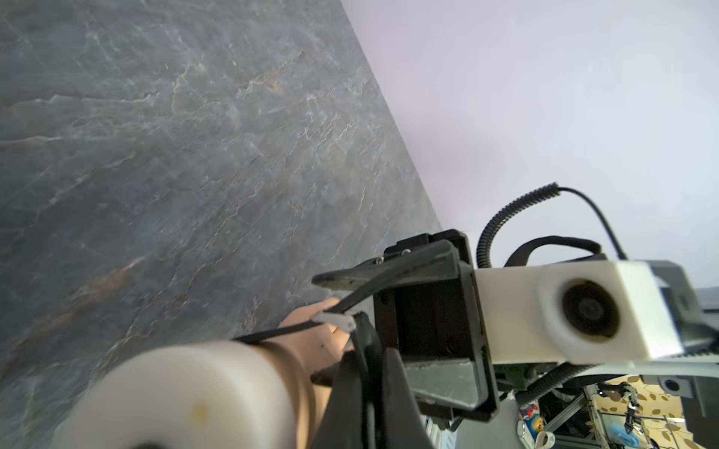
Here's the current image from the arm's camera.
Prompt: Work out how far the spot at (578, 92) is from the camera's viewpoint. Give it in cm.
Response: Approximately 46.6 centimeters

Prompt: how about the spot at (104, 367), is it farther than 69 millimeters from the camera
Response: Yes

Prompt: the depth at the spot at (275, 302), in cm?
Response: Approximately 22.8 centimeters

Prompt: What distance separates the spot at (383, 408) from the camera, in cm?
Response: Approximately 7.2 centimeters

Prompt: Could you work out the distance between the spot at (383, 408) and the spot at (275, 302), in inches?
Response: Approximately 7.0 inches

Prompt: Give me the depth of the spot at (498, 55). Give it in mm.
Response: Approximately 482 millimeters

